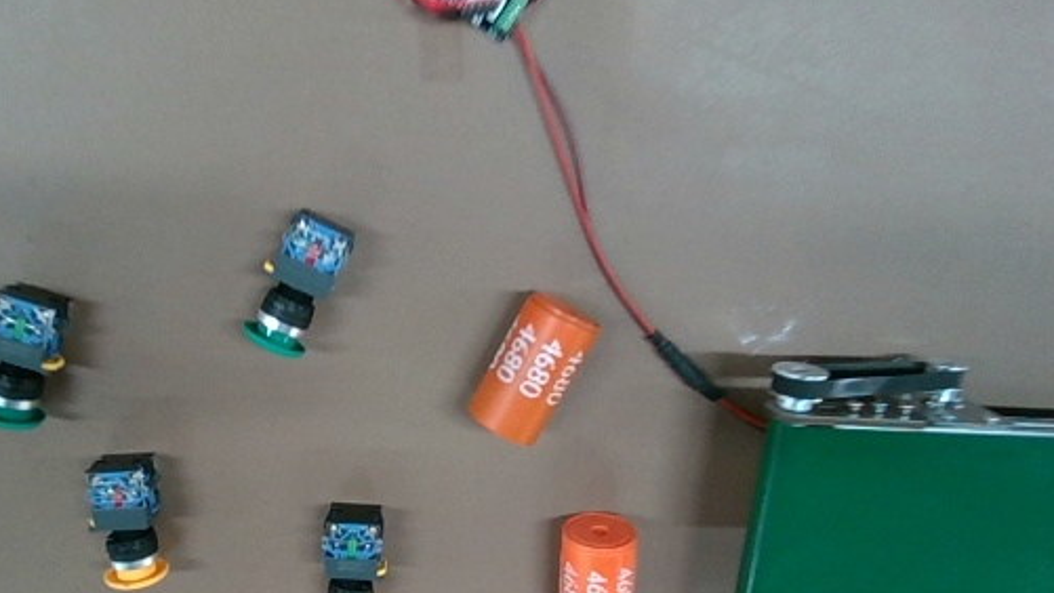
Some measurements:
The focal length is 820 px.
Can u tell how long the orange cylinder located at (552,337) is
Answer:
close to 8.1 cm
How wide is the orange cylinder located at (552,337), so I know how far to open the claw?
Answer:
roughly 4.3 cm
